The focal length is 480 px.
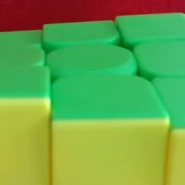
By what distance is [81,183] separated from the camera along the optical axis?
7.4cm

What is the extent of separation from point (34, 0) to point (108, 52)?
1.186 feet

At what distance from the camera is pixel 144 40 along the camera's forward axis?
0.103 m

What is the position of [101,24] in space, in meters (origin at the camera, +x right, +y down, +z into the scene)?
(0.002, -0.016, 0.113)

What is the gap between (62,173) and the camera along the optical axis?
0.239 ft

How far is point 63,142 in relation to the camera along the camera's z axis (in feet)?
0.232

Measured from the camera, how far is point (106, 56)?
0.093m

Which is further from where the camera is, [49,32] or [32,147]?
[49,32]

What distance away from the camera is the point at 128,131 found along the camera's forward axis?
0.070m

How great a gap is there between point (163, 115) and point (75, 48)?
0.031 metres

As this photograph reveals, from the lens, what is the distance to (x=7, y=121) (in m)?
0.071

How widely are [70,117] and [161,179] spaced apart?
0.058 feet

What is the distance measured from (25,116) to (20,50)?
0.027m

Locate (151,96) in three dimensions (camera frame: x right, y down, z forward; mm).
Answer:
(9, 1, 77)

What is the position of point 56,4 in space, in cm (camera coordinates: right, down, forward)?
(-3.6, -8.7, 47.0)

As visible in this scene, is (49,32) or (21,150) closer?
(21,150)

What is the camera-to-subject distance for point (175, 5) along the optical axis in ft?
2.315

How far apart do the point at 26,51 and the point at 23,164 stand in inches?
1.12

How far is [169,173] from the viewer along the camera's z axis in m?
0.074
